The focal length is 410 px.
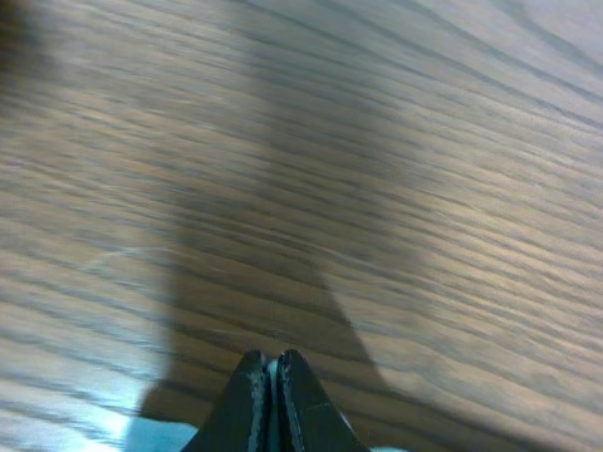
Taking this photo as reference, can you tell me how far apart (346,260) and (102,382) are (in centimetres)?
9.8

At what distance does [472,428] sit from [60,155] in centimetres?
18.7

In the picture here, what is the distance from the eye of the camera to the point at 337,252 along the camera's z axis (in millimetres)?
159

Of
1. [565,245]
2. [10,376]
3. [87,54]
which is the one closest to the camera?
[10,376]

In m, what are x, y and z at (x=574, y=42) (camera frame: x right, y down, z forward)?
(0.124, -0.084, 0.193)

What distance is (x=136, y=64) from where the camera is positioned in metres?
0.155

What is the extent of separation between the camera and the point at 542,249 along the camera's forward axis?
17.6 cm

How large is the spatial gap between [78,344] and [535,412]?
17.5 cm

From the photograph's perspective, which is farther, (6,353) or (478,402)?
(478,402)

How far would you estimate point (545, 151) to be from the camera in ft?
0.599

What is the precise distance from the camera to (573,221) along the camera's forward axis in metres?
0.180

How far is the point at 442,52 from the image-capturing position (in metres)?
0.180

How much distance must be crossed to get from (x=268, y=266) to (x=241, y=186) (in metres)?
0.032

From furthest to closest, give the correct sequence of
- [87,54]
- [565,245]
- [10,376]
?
[565,245] → [87,54] → [10,376]

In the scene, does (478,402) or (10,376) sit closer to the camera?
(10,376)

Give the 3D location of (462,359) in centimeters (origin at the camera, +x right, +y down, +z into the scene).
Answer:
(6.2, 5.2, 16.2)

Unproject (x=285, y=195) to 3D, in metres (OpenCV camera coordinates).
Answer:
(-0.006, -0.012, 0.159)

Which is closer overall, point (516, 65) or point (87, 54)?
point (87, 54)

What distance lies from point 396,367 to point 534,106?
12.8 centimetres

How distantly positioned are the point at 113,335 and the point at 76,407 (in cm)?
2.6

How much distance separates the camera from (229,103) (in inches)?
6.28

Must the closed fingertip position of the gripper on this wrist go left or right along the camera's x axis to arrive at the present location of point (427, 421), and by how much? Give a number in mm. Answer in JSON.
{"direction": "right", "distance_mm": 55}

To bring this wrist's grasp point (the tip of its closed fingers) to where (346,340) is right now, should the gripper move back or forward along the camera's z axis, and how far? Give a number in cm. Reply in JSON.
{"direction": "forward", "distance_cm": 6.0}

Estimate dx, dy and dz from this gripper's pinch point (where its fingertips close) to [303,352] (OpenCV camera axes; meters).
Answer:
(0.008, 0.013, 0.056)

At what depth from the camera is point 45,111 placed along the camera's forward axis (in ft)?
0.479

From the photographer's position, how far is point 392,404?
155 mm

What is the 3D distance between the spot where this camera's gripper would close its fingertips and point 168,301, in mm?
64
